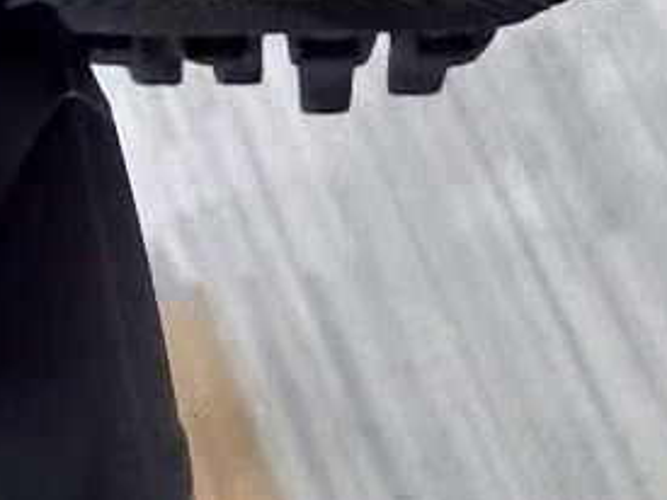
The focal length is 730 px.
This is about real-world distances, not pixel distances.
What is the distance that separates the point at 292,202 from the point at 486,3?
875mm

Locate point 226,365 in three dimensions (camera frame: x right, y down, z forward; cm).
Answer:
(-16.2, 17.3, 111.6)

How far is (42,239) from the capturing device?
0.057 meters

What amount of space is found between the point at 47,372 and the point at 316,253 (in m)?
0.901

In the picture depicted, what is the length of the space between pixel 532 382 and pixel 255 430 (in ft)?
1.495

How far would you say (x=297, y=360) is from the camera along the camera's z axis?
3.415 ft

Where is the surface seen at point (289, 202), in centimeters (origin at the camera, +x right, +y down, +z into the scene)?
(-5.7, -6.0, 95.1)

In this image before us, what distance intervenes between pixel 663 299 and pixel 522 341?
0.494 feet

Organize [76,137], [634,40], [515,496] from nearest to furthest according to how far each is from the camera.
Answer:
[76,137]
[634,40]
[515,496]

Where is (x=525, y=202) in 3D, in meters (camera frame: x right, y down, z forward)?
(0.191, -0.050, 0.785)

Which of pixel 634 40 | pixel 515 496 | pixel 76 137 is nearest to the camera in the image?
pixel 76 137

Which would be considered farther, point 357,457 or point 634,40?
point 357,457

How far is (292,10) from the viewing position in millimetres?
74

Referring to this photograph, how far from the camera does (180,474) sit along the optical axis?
0.082 meters

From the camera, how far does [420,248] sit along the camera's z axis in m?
0.871

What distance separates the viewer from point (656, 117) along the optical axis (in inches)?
27.12

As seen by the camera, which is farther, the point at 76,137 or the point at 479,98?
the point at 479,98

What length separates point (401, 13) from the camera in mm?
77

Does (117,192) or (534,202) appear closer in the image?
(117,192)

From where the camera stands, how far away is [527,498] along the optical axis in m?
0.915

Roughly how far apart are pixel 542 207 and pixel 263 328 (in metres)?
0.444

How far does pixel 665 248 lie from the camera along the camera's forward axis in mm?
728

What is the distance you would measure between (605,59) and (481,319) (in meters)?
0.311
